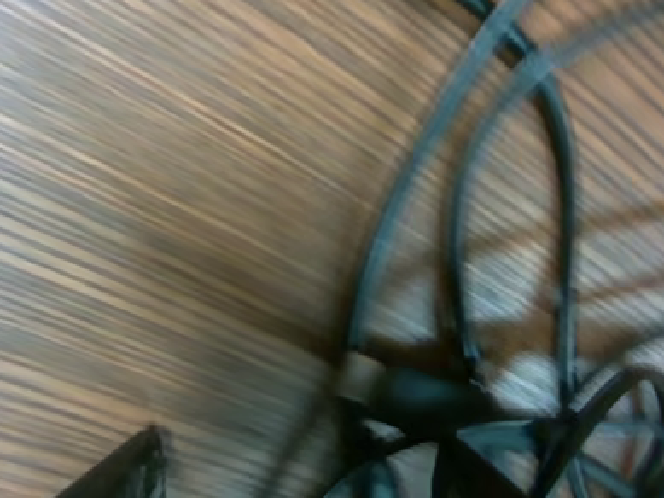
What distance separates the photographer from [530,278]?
4.58 inches

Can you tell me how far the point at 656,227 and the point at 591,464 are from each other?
0.056m

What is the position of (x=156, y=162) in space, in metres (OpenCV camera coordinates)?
(-0.028, -0.014, 0.087)

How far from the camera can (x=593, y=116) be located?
113 millimetres

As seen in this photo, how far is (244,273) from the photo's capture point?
0.314ft

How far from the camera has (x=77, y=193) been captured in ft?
0.277

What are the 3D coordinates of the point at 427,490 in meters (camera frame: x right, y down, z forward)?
(0.021, 0.052, 0.119)

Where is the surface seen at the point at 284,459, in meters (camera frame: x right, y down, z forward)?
(-0.009, 0.041, 0.106)

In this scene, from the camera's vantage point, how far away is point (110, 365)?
0.300 feet

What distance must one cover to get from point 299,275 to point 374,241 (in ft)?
0.050

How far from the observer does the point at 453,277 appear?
0.109 meters

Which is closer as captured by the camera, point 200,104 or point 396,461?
point 200,104

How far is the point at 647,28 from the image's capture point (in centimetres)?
11.3

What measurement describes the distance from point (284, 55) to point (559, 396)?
3.71 inches

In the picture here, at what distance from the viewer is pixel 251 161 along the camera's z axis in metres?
0.092

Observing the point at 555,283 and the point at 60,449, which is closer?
the point at 60,449

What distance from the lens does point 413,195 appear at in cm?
10.4

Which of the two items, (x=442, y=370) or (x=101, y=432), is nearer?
(x=101, y=432)

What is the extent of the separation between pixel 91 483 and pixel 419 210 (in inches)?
2.76

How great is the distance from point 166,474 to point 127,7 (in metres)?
0.079

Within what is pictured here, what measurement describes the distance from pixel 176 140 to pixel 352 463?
0.234 feet
